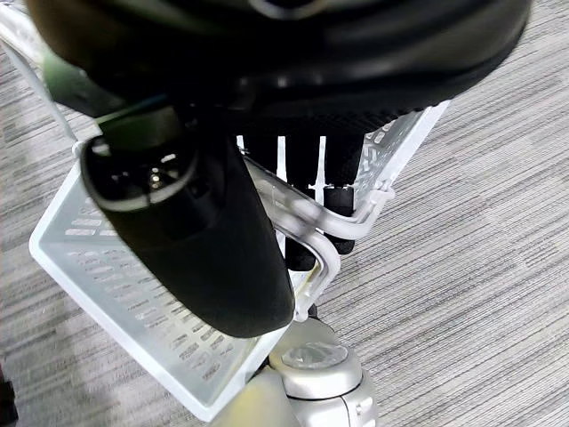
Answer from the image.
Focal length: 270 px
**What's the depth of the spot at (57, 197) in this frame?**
It's about 26.7 centimeters away.

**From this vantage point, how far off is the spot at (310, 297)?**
16.6 centimeters, roughly.

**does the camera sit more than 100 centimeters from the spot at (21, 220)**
no

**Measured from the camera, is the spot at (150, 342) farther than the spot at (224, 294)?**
yes

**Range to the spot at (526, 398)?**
50.8 centimeters or so.

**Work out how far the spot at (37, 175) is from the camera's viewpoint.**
I'd say 66.8 centimeters.

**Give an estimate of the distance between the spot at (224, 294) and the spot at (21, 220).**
It's about 83.4 centimeters.

